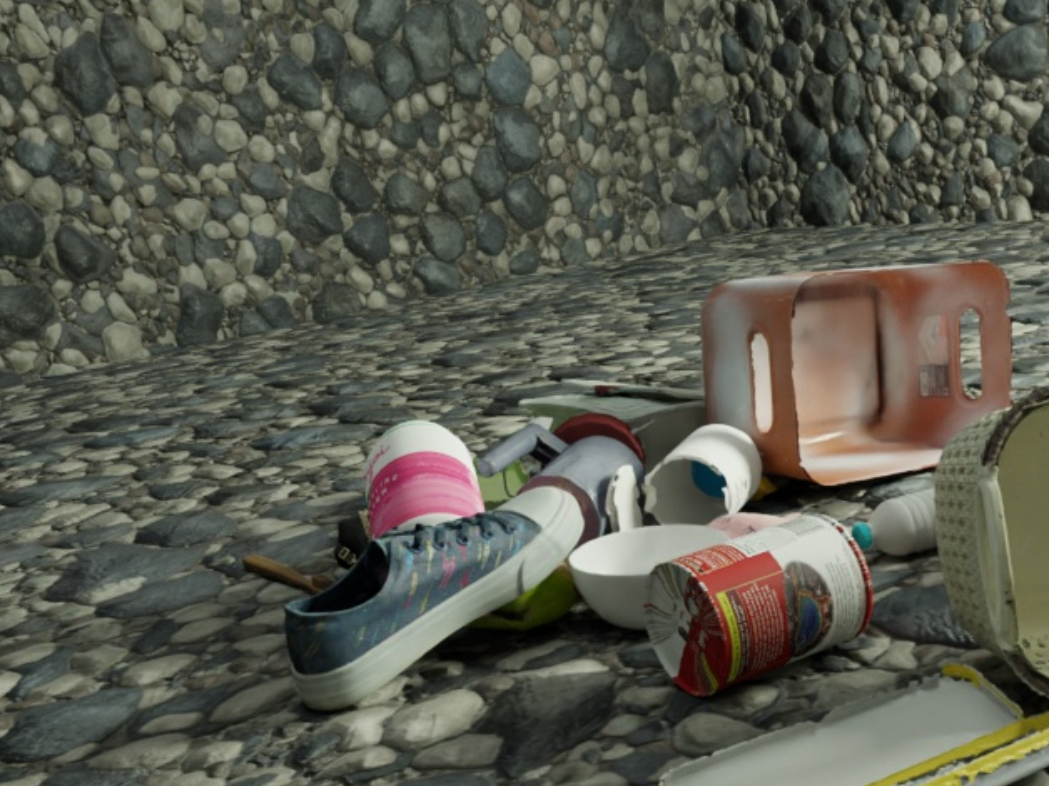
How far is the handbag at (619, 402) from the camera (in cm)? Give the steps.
Endpoints: (518, 405), (703, 421)
Actual size ~ 18.0 cm
Size in pixels = sqrt((703 - 518)**2 + (421 - 405)**2) = 186 px
Focal length ~ 1530 px
Depth = focal length * actual size / size in pixels = 1530 * 18.0 / 186 = 148.1 cm
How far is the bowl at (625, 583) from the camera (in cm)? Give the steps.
Endpoints: (588, 542), (726, 542)
Actual size ~ 9.7 cm
Size in pixels = 726 - 588 = 138 px
Depth = focal length * actual size / size in pixels = 1530 * 9.7 / 138 = 107.5 cm
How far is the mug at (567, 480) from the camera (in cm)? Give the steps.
Endpoints: (477, 470), (644, 470)
Actual size ~ 13.8 cm
Size in pixels = 644 - 477 = 167 px
Depth = focal length * actual size / size in pixels = 1530 * 13.8 / 167 = 126.4 cm
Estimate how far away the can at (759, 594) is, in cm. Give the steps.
Endpoints: (651, 642), (865, 559)
Actual size ~ 14.4 cm
Size in pixels = sqrt((865 - 651)**2 + (642 - 559)**2) = 230 px
Depth = focal length * actual size / size in pixels = 1530 * 14.4 / 230 = 95.8 cm
